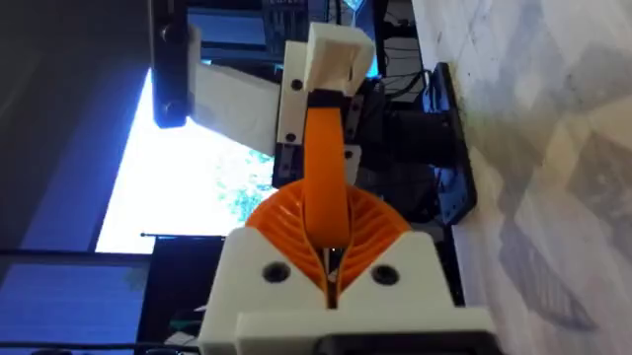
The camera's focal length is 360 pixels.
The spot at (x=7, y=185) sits 2.57m from the camera.
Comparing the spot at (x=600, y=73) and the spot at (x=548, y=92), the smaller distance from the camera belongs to the spot at (x=600, y=73).
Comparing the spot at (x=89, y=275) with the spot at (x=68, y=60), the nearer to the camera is the spot at (x=89, y=275).
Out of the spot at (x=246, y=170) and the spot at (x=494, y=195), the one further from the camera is the spot at (x=246, y=170).
